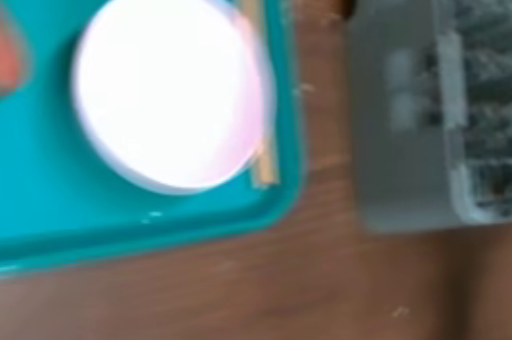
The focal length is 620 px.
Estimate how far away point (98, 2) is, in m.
0.372
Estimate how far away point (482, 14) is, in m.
0.524
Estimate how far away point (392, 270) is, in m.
0.521
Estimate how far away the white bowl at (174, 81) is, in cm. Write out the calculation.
True size ≈ 11.7 cm
Opposite edges: (73, 87), (272, 87)
Apparent size = 272 − 73 = 199 px
Distance = focal length × true size ÷ apparent size = 620 × 11.7 ÷ 199 = 36.5 cm
